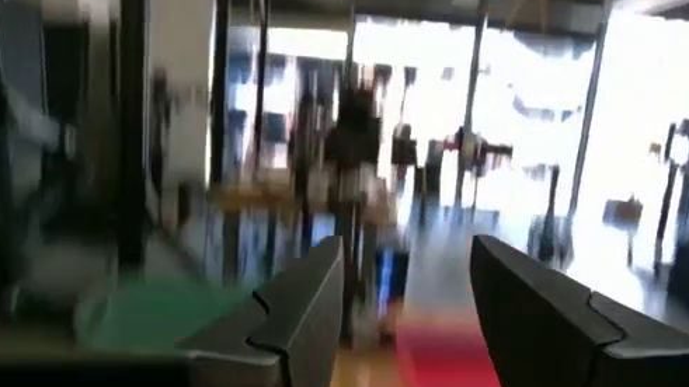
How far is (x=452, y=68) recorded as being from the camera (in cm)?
335.2

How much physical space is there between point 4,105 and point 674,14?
14.503 feet

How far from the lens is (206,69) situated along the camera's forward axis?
2.703m

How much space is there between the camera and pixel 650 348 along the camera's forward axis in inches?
2.23

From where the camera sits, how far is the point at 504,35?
3331 mm

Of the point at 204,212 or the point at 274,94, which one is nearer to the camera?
the point at 204,212

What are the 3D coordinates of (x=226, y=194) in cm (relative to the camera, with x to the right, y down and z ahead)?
(-51.1, 0.1, 203.7)

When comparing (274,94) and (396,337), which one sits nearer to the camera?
(396,337)

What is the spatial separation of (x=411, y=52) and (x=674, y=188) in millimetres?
2297

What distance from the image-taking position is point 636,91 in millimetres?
3355

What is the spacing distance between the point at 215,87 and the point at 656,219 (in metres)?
3.398

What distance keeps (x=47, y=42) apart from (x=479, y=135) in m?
2.864

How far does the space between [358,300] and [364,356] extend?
0.097 metres

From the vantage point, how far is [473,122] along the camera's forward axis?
339.9cm

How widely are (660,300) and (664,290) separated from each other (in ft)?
0.625

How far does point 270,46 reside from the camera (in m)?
3.162

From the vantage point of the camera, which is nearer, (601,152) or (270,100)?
(270,100)

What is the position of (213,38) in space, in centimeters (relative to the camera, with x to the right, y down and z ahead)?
(-75.9, -90.9, 269.5)

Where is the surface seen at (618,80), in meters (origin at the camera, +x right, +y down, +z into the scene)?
(2.118, -0.874, 3.357)

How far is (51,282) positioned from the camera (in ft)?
3.302

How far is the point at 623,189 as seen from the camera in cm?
343.6

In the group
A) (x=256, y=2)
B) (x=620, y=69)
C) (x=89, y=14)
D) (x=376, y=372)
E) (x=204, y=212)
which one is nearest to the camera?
(x=376, y=372)

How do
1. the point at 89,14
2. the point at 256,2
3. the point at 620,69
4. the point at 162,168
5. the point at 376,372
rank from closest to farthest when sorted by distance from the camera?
the point at 376,372 < the point at 162,168 < the point at 89,14 < the point at 256,2 < the point at 620,69
